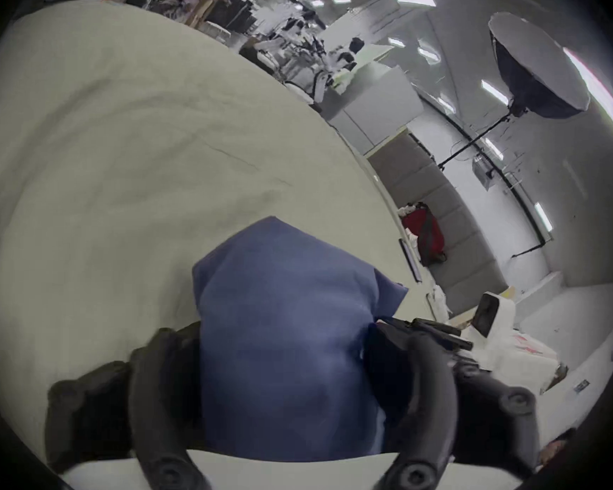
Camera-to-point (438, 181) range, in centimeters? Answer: 91.8 centimetres
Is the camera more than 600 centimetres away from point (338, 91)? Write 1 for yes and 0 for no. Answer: 0
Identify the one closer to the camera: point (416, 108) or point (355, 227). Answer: Point (355, 227)
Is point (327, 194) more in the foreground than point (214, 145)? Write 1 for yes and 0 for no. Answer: 0
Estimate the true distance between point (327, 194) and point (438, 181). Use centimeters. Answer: 94.1 centimetres
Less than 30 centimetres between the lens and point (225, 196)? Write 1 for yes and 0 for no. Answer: 1
